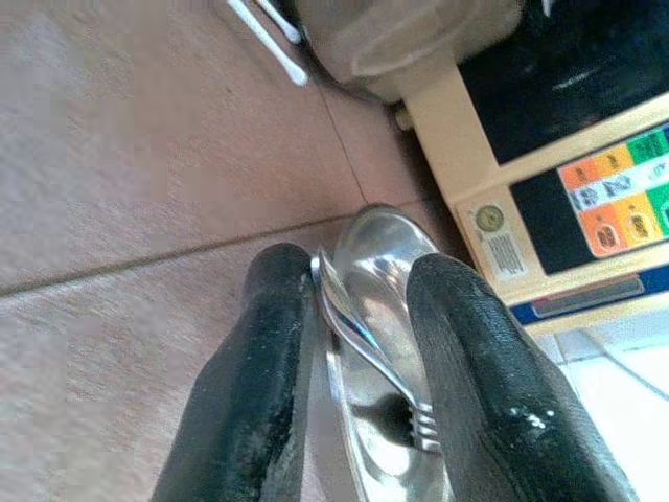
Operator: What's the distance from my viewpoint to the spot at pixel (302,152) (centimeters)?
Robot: 21.6
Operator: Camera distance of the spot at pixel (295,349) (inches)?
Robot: 2.6
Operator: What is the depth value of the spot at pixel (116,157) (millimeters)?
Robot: 125
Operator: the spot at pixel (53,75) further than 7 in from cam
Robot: No.
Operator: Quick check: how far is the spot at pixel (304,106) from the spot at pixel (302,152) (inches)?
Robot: 1.4
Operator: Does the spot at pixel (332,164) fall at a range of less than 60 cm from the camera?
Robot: Yes.
